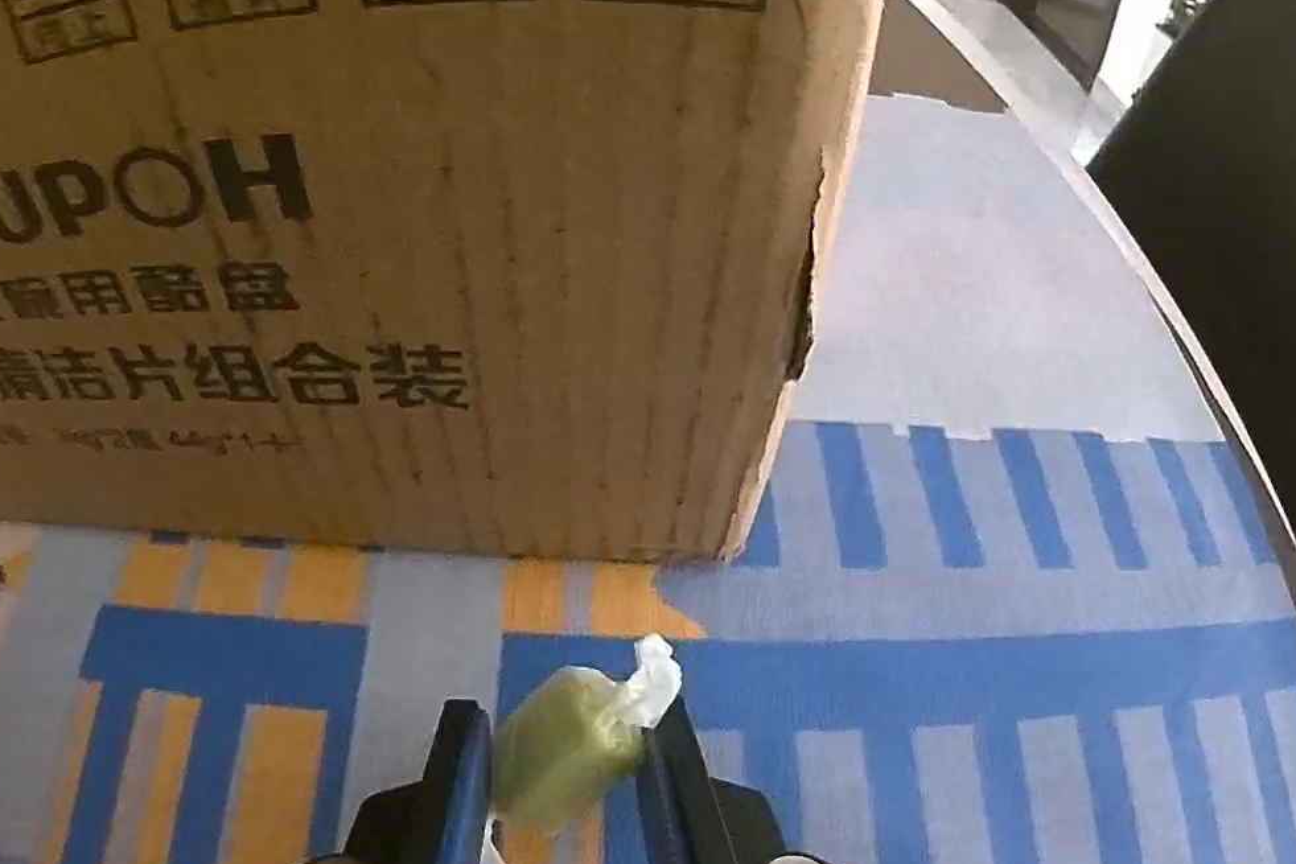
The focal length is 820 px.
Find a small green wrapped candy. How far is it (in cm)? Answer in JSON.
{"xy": [564, 751], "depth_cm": 11.3}
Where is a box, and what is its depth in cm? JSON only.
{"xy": [313, 163], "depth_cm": 8.2}
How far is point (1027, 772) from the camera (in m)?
0.127
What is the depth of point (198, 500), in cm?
14.5
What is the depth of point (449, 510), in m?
0.141
